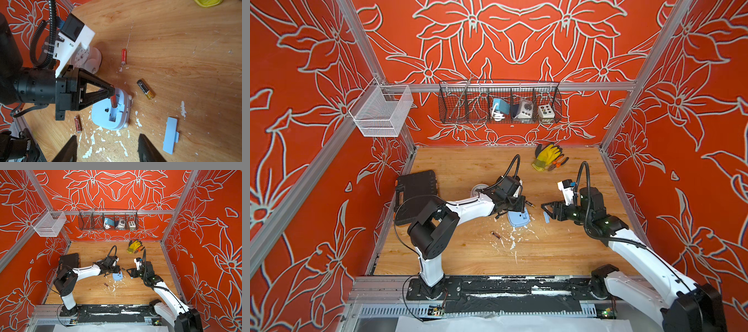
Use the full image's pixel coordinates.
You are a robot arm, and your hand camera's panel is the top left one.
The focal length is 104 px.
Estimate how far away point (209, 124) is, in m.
0.17
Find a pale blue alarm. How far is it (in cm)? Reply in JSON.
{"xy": [101, 117], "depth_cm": 24.1}
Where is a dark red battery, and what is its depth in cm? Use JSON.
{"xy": [78, 124], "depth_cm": 31.6}
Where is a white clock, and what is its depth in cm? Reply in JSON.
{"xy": [82, 56], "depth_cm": 37.4}
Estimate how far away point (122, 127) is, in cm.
22.8
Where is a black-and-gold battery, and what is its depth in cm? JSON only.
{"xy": [145, 89], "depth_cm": 23.5}
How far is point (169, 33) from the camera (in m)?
0.27
